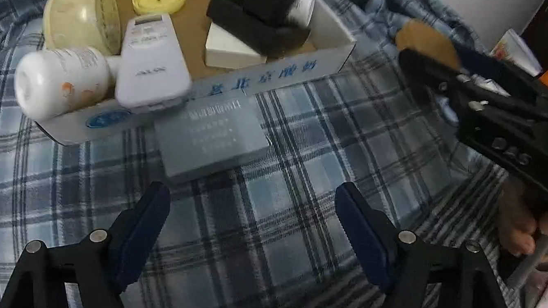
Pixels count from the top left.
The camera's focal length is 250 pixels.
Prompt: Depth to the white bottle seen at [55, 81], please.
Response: ~10.0 centimetres.

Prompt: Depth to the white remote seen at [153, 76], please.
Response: ~12.3 centimetres.

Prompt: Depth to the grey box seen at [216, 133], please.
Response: ~15.0 centimetres.

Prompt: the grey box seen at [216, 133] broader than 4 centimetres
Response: Yes.

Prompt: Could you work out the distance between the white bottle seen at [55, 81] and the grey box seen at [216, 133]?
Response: ~9.9 centimetres.

